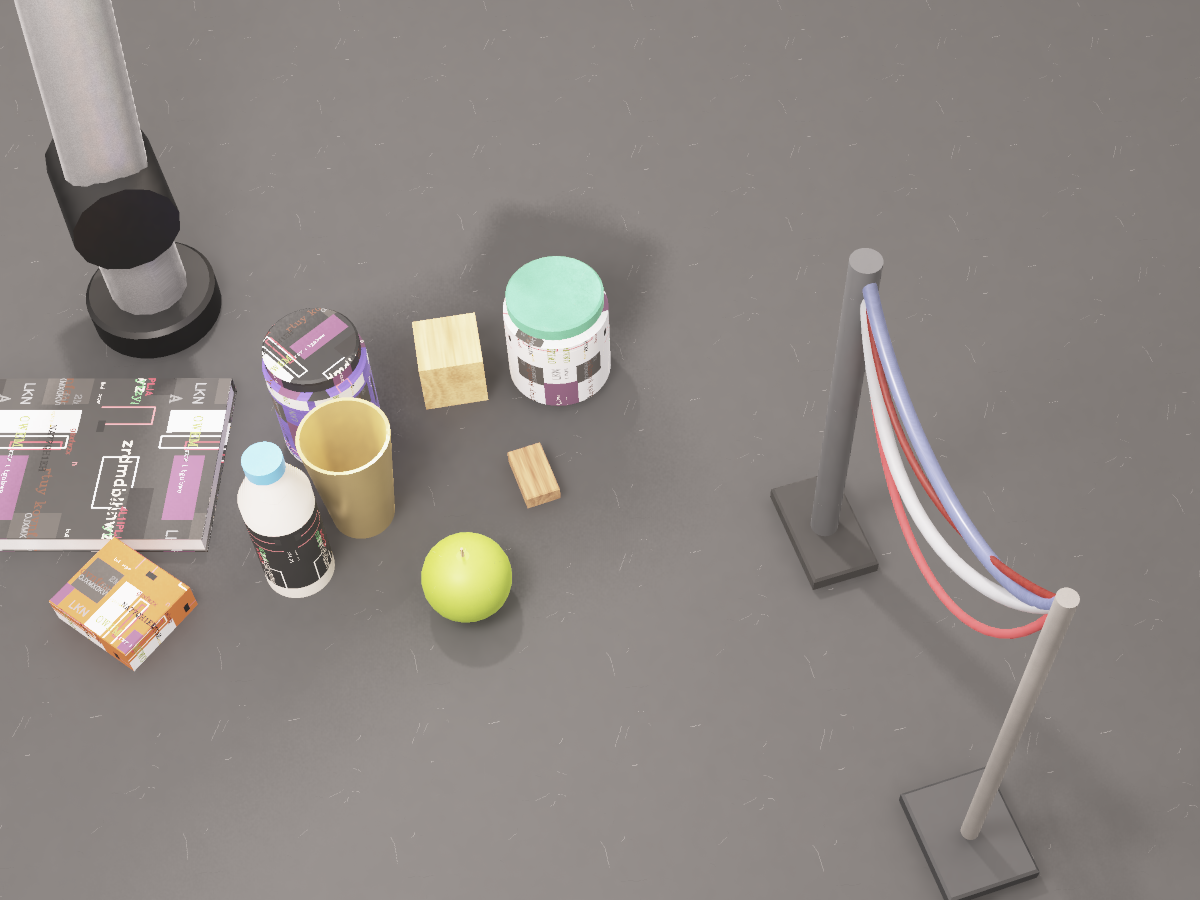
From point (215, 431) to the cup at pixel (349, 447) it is 0.13 m.
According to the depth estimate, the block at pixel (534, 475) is 1.34 m from the camera.
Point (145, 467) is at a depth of 1.35 m.
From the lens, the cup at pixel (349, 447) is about 1.31 m away.
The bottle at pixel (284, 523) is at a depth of 1.21 m.
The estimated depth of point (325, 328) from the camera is 1.30 m.
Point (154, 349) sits 1.42 m from the camera.
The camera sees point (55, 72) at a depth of 1.20 m.
